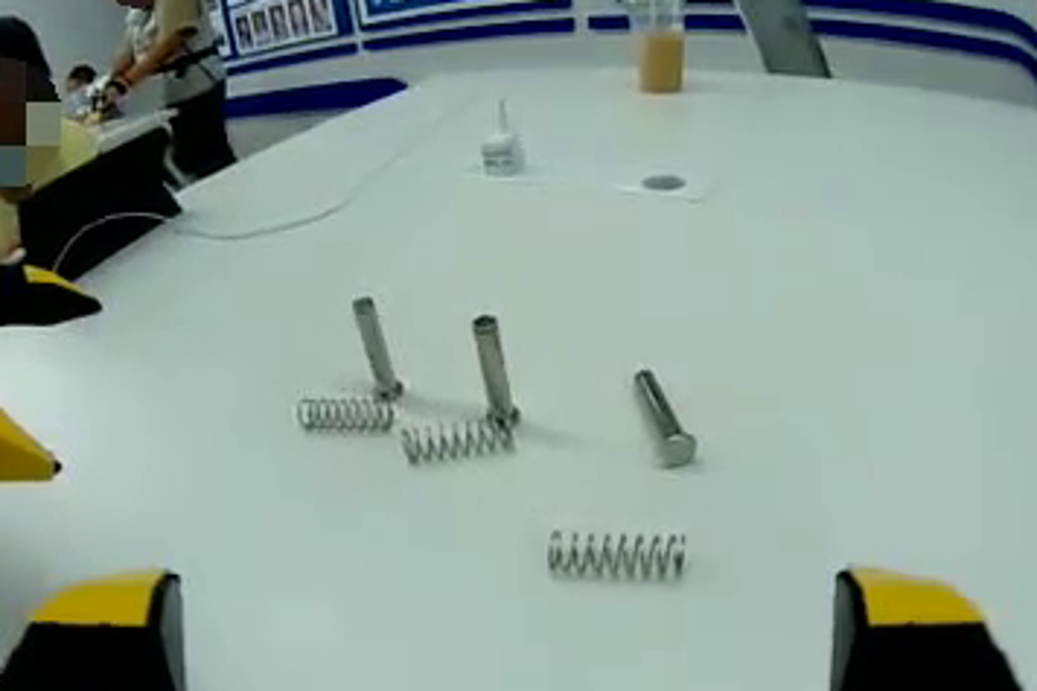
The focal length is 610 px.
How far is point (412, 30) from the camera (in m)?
2.756
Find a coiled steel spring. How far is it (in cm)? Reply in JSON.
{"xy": [432, 444], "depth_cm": 28.3}
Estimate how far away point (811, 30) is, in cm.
125.4
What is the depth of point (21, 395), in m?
0.376
